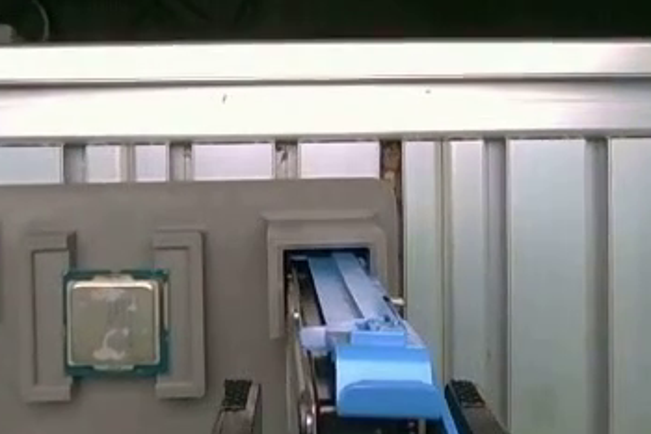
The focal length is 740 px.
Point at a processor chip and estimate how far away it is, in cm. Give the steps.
Position in the image: (114, 310)
Endpoints: (115, 274), (115, 373)
Span in pixels = 373 - 274 = 99 px
True span ≈ 3.5 cm
Distance from the camera = focal length × true span / span in pixels = 740 × 3.5 / 99 = 26.2 cm
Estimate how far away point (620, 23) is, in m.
1.12
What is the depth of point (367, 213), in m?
0.27
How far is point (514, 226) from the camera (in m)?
0.28
